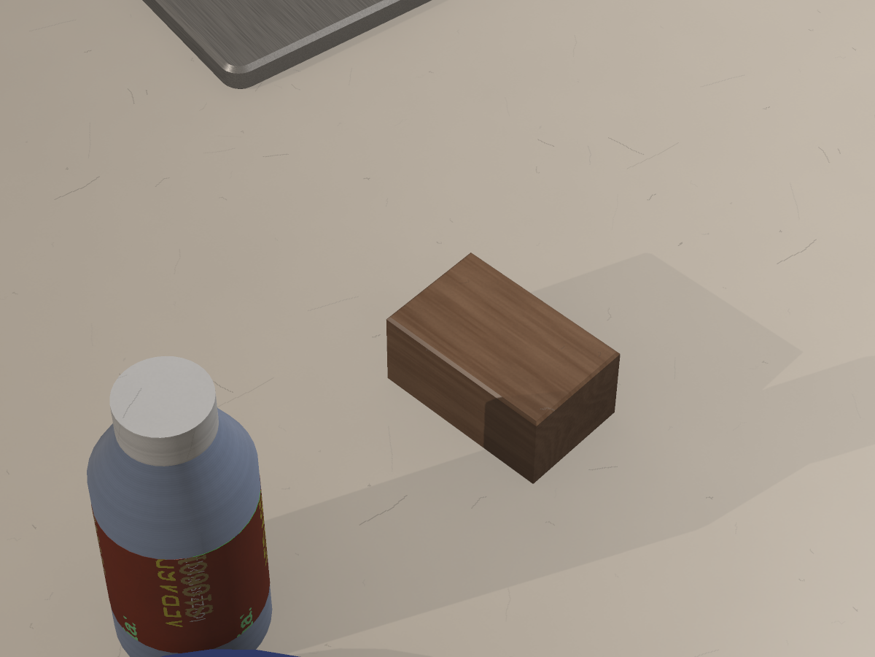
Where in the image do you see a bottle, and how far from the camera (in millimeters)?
[179,515], 645 millimeters

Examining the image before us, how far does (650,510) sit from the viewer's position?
74.7 centimetres

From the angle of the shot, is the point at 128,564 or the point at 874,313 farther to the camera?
the point at 874,313

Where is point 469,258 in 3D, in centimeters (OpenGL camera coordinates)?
(1.1, 2.4, -77.7)

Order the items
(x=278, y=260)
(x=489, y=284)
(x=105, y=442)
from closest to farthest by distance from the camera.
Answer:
(x=105, y=442) < (x=489, y=284) < (x=278, y=260)

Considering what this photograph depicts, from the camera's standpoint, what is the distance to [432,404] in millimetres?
771

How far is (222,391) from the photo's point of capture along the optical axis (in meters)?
0.78

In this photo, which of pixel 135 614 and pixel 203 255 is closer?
pixel 135 614

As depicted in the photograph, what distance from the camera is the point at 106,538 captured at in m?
0.66

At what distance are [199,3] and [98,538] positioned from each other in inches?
11.61

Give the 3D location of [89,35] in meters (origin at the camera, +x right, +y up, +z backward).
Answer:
(-0.140, 0.117, -0.901)

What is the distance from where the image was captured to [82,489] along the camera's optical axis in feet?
2.47

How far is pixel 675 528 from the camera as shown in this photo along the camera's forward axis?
0.74m

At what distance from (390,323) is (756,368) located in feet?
0.43

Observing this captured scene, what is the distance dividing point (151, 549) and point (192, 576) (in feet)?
0.06

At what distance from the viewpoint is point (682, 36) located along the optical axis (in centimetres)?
90.2

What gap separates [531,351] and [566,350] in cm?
1.1

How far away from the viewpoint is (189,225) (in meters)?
0.83
